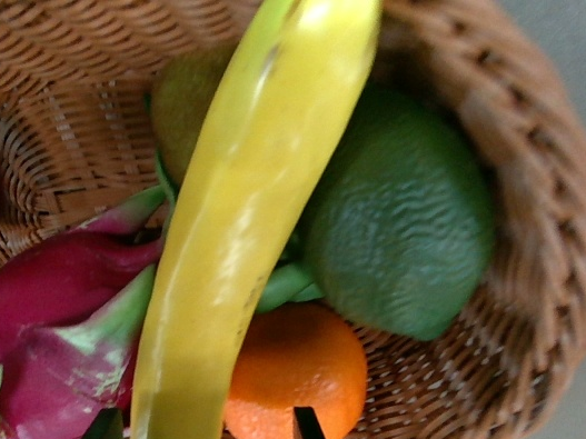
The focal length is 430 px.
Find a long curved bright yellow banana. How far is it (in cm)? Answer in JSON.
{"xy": [244, 243], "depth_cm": 13.3}
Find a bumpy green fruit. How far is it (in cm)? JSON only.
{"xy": [400, 223], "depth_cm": 12.6}
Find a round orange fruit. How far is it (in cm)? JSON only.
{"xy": [298, 378], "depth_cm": 17.3}
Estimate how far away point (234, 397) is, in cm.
18.0
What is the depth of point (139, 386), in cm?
15.8
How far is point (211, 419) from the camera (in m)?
0.159
